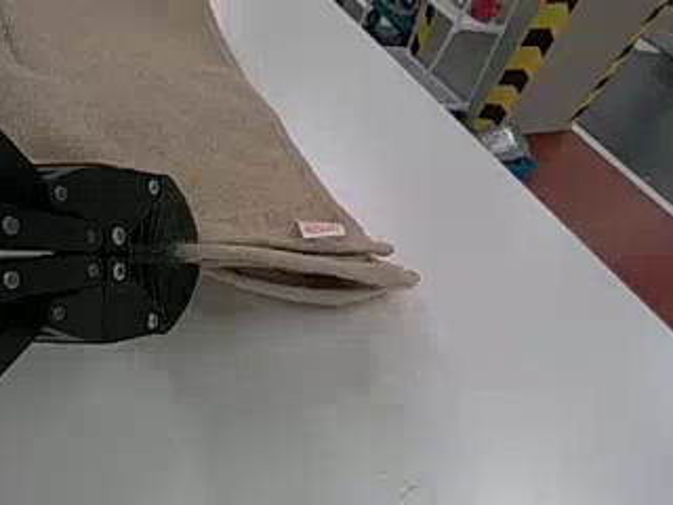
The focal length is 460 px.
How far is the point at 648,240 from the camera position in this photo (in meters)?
2.142

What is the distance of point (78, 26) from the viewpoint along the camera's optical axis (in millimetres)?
361

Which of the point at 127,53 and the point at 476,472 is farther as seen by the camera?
the point at 127,53

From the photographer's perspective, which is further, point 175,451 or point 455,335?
point 455,335

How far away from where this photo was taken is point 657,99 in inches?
149.89

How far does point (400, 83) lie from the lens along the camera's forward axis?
0.491 m

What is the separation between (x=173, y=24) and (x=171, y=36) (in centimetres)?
2.1

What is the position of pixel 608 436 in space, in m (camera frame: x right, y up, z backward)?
(0.160, -0.108, -0.261)

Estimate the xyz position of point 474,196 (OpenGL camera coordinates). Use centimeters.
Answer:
(11.8, 4.8, -38.6)

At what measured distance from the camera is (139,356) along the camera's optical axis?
21.4 cm

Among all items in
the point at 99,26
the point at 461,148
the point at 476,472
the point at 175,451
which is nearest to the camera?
the point at 175,451

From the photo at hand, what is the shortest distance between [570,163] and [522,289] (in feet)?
8.159

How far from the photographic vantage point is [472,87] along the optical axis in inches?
87.82

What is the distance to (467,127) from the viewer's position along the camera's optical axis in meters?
2.303

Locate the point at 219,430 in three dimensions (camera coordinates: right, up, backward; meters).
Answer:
(-0.051, -0.078, -0.203)

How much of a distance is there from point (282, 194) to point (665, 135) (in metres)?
3.921

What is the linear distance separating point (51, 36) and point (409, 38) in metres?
2.536

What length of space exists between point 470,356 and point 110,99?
0.958ft

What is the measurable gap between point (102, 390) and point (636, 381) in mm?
317

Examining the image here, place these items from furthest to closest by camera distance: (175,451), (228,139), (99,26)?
(99,26)
(228,139)
(175,451)

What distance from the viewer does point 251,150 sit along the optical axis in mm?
328

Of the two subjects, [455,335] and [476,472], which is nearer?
[476,472]

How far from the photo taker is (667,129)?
336.3 centimetres
